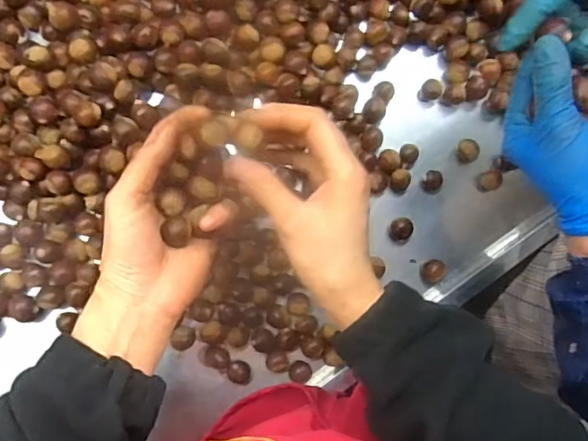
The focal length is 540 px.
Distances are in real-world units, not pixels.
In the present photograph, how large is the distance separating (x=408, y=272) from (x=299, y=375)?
0.15 metres

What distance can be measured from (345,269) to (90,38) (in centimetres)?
33.1

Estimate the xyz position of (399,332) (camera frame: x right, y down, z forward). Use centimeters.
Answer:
(6.9, 7.3, 34.3)

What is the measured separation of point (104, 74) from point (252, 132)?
197mm

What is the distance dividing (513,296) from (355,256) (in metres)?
0.32

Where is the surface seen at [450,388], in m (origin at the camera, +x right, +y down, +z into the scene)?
(0.100, 0.107, 0.330)

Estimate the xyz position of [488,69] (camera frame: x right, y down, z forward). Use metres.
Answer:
(0.201, -0.153, 0.564)

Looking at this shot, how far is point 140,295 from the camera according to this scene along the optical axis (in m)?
0.37

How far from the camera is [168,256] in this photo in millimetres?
387

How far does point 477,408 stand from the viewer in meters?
0.32

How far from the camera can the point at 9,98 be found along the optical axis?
51.1 cm

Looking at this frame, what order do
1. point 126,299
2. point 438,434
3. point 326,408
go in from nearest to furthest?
point 438,434 < point 126,299 < point 326,408

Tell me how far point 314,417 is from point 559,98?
1.021 feet

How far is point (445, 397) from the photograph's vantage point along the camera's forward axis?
329 millimetres

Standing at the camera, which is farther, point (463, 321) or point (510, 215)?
point (510, 215)

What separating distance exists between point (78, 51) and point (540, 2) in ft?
1.26

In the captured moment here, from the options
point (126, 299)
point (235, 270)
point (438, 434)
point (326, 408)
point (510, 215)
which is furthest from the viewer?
point (510, 215)

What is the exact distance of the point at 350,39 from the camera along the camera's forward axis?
1.811ft

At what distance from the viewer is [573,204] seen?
14.30 inches

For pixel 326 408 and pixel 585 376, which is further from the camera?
pixel 326 408

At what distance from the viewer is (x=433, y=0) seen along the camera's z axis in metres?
0.55

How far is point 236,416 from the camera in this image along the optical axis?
0.47 metres

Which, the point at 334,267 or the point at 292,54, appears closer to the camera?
the point at 334,267
